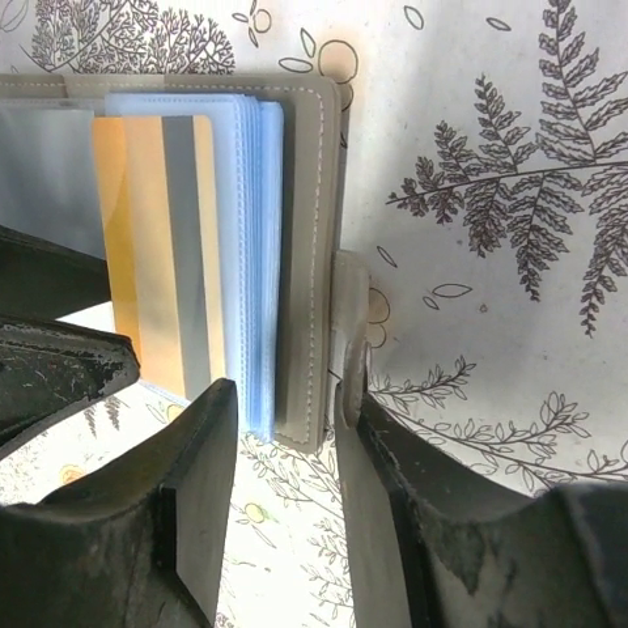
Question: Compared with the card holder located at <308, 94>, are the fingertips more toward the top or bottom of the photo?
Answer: bottom

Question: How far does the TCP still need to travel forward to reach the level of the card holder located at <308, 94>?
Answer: 4.9 cm

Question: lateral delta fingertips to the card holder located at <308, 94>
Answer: right by 0.6 cm

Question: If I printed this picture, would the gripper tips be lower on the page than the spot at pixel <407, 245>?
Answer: yes

